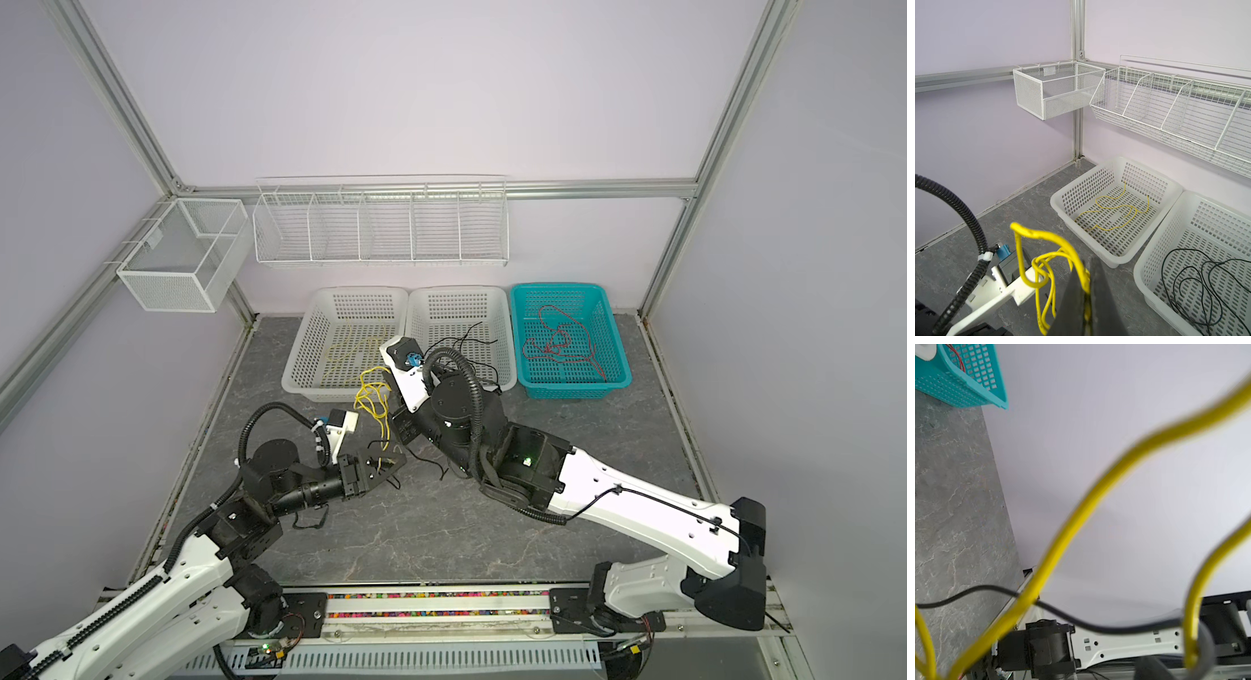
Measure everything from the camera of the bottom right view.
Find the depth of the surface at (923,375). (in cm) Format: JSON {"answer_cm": 35.6}
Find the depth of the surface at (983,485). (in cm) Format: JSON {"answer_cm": 58.7}
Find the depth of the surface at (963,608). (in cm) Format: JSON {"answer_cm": 40.3}
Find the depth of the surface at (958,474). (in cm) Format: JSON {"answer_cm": 48.8}
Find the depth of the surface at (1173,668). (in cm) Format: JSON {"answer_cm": 54.8}
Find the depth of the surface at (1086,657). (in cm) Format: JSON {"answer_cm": 44.3}
